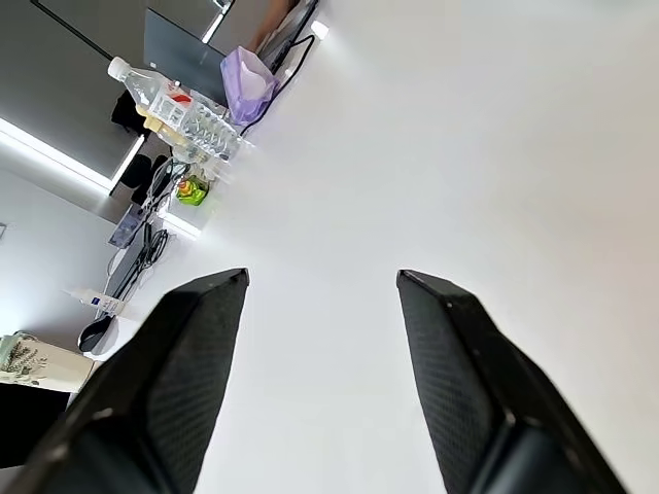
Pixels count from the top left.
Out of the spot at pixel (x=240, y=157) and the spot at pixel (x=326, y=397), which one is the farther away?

spot at pixel (x=240, y=157)

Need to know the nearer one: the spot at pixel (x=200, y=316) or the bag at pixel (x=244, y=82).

spot at pixel (x=200, y=316)

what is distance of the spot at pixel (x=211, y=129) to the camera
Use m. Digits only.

0.568

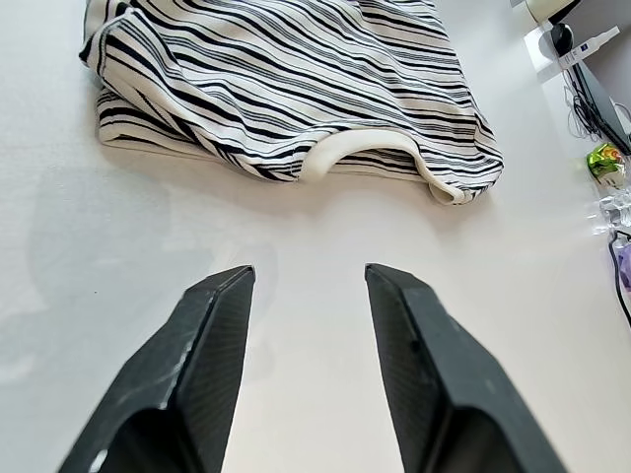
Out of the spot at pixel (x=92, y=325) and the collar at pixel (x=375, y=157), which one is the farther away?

collar at pixel (x=375, y=157)

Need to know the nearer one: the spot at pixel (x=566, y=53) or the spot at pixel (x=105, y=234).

spot at pixel (x=105, y=234)

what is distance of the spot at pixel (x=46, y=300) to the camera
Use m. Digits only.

0.111

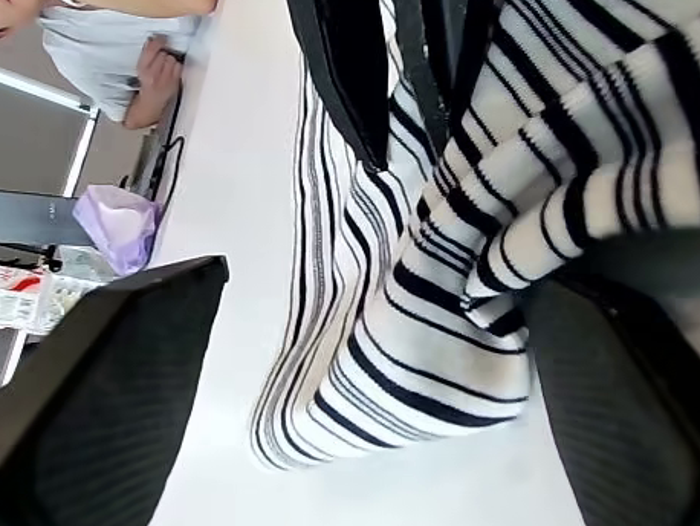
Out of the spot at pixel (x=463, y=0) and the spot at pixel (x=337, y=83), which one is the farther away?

spot at pixel (x=337, y=83)

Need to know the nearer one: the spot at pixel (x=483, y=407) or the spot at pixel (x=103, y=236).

spot at pixel (x=483, y=407)

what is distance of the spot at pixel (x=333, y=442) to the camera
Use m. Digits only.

0.129

